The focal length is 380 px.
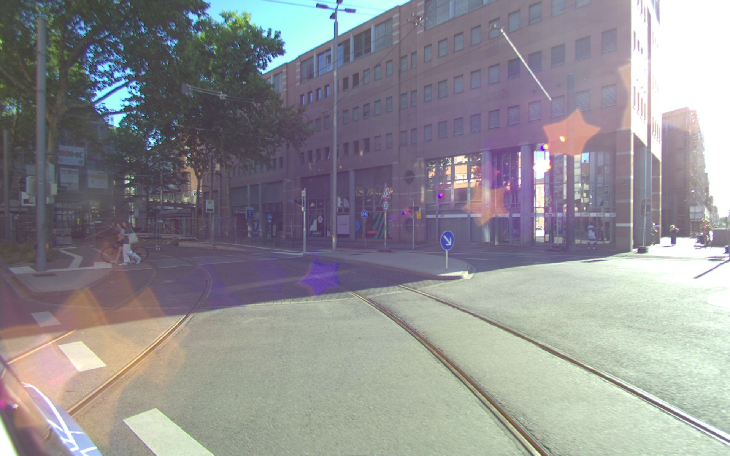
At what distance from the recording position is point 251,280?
32.1 ft

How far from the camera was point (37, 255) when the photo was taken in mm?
12659

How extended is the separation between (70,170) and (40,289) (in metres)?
45.0

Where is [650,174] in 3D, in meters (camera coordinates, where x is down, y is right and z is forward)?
(-3.68, 21.25, 27.65)

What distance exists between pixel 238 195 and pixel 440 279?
46.9m

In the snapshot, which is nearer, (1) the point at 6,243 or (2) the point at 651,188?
(1) the point at 6,243

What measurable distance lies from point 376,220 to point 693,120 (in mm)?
58097

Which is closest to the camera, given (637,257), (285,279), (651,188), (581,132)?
(285,279)

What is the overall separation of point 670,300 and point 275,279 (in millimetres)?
8320

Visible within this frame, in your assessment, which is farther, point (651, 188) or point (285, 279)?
point (651, 188)

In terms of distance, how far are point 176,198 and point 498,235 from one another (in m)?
51.3

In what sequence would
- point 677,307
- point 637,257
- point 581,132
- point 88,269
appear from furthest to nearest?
point 581,132 → point 637,257 → point 88,269 → point 677,307

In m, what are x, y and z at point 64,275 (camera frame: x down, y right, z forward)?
(1.23, -7.64, 9.81)

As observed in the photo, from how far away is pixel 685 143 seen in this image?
6072cm

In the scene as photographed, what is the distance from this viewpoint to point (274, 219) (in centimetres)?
4986

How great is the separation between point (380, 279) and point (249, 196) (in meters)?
43.2

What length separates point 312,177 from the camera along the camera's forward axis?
41.3 meters

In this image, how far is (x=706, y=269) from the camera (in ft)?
38.6

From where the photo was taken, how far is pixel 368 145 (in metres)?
35.1

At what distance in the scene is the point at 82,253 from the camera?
56.1 ft

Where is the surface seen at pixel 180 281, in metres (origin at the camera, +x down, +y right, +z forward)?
(1.36, -4.60, 9.76)

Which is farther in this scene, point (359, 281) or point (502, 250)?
point (502, 250)

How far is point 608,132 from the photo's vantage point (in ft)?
75.0
